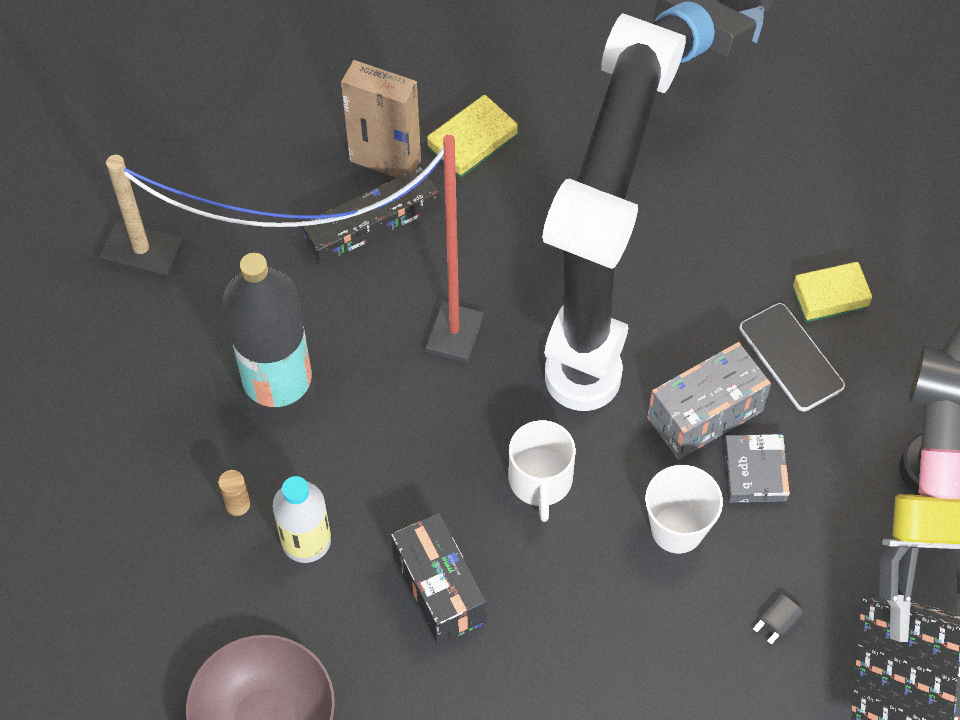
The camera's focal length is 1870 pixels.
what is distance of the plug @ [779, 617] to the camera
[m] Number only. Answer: 2.23
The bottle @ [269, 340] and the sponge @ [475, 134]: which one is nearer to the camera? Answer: bottle
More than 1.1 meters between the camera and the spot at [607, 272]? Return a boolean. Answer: True
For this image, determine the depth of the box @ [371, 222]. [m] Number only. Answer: 2.47
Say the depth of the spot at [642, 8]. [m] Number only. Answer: 2.69
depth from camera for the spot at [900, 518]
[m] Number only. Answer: 1.94
